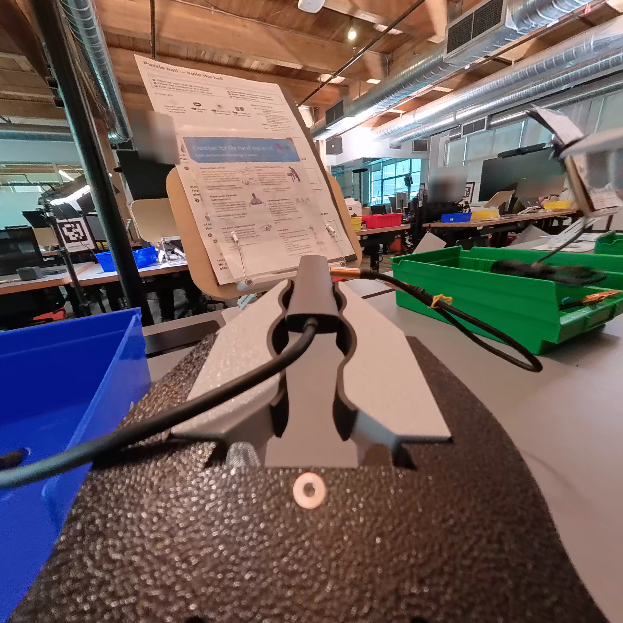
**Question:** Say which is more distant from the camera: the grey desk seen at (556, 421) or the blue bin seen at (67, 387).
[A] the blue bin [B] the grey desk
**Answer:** A

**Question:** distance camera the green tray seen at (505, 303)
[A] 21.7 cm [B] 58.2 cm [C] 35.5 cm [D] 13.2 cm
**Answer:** C

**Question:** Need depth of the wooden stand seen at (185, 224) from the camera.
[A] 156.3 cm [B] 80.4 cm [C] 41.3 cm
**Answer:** C

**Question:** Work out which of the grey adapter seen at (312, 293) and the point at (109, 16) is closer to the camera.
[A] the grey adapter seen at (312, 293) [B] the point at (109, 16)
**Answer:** A

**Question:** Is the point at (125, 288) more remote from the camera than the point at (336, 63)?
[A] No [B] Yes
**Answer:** A

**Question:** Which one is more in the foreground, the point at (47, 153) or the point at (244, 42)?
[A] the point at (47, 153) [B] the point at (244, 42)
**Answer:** B

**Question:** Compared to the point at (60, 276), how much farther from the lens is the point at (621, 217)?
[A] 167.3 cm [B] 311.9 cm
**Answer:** B

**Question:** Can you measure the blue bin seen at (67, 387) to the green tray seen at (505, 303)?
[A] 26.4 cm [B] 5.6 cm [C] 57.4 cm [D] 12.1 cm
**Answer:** C

